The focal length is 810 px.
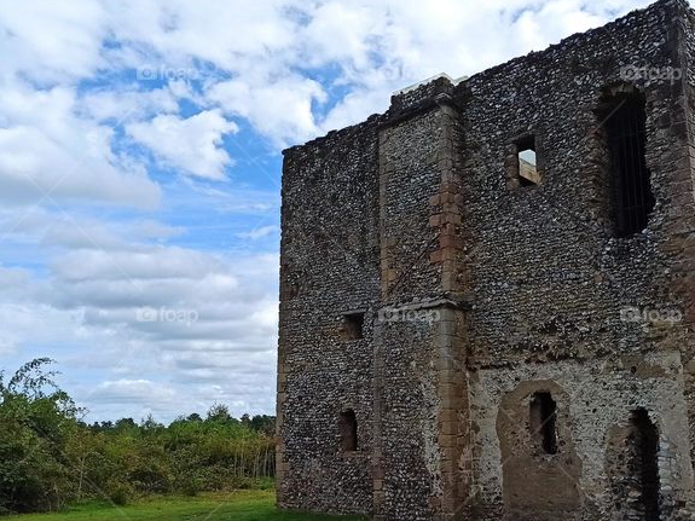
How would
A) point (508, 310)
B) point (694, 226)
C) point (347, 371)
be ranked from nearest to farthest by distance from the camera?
point (694, 226), point (508, 310), point (347, 371)

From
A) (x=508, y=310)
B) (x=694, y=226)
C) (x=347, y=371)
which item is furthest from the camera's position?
(x=347, y=371)

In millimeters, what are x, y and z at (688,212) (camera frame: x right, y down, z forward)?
(5883, -835, 13761)

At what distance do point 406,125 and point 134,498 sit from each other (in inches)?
686

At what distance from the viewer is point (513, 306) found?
1614cm

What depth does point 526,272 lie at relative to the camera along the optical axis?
16081 mm

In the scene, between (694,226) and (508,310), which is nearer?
(694,226)

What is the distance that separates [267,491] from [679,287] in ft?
68.5

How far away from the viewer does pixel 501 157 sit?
17.2 metres

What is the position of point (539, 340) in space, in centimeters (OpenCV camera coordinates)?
(373, 154, 1552)

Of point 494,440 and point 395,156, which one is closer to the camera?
point 494,440

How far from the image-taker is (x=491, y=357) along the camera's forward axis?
53.4 feet

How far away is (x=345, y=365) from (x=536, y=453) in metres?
5.86

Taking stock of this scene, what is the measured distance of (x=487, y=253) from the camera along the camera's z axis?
1687 centimetres

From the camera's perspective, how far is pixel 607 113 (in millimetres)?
15727

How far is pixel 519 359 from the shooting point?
15806 mm

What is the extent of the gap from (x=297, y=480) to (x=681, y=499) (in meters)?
10.0

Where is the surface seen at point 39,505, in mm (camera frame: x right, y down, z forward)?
(-9606, 7671, 25647)

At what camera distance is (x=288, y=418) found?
2086cm

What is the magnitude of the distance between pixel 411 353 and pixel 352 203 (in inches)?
196

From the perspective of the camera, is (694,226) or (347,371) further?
(347,371)

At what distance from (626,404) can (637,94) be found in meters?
5.82

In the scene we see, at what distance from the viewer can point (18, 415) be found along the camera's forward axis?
2721cm
